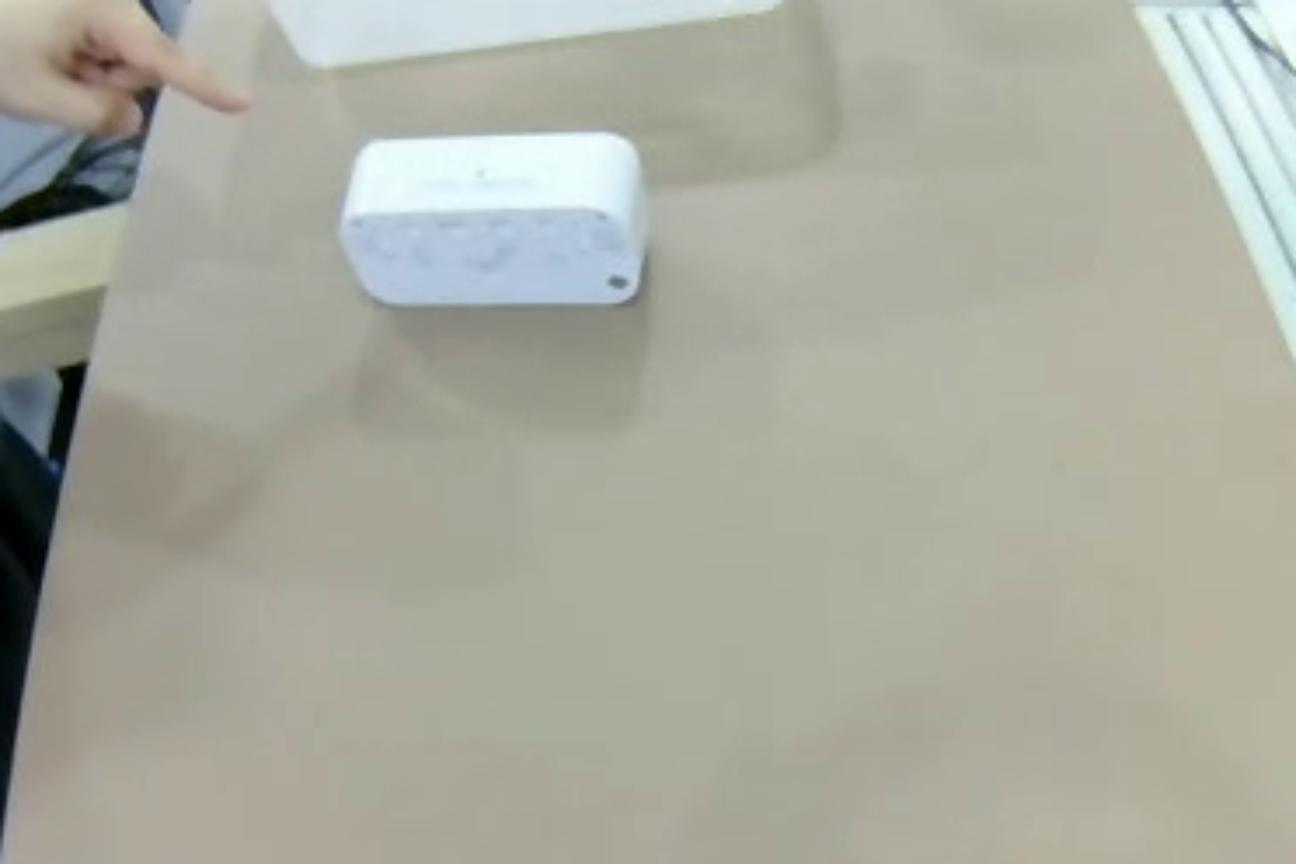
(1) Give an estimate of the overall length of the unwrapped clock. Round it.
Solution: 14 cm
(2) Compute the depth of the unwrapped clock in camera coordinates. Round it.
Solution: 54 cm
